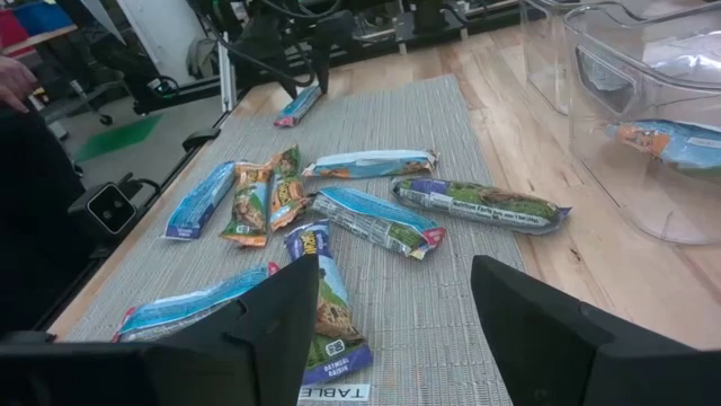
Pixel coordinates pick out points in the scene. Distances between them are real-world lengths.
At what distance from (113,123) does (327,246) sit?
3.891 meters

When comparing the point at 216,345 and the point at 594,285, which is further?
the point at 594,285

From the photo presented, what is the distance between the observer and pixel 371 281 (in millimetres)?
263

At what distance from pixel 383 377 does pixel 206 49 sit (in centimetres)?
396.0

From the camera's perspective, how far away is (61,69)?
3048 millimetres

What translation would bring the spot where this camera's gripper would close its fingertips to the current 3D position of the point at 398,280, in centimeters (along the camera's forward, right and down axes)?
(14.9, 1.6, 3.5)

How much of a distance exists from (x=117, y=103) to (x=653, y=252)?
4441 mm

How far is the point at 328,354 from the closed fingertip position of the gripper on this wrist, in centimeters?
12.8

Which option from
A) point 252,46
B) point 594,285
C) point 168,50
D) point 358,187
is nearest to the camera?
point 594,285

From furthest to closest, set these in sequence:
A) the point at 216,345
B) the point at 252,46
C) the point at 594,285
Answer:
the point at 252,46
the point at 594,285
the point at 216,345

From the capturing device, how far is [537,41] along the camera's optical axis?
0.404 m

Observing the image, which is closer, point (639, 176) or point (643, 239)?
point (643, 239)

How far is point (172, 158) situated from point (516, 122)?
523mm

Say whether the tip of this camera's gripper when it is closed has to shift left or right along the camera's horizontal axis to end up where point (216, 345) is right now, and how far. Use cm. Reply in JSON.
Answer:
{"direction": "left", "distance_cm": 3.3}

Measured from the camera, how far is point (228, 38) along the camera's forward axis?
68.4cm

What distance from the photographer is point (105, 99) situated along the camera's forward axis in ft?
11.397

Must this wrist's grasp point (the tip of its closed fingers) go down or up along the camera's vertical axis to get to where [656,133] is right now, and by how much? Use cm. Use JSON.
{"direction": "up", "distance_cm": 6.7}

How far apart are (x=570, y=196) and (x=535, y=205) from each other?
49mm

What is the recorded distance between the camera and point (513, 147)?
0.353 meters

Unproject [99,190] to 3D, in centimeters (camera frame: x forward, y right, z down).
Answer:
(37.9, -27.2, -1.5)

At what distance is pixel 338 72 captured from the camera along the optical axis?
675 millimetres

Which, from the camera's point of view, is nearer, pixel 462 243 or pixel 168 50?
pixel 462 243

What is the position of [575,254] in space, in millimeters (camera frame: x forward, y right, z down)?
(240, 142, 33)

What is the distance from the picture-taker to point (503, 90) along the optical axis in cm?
45.3

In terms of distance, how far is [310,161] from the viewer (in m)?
0.425

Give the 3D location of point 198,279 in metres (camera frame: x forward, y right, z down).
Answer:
(0.309, -0.137, 0.063)

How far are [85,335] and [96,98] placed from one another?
4002 mm
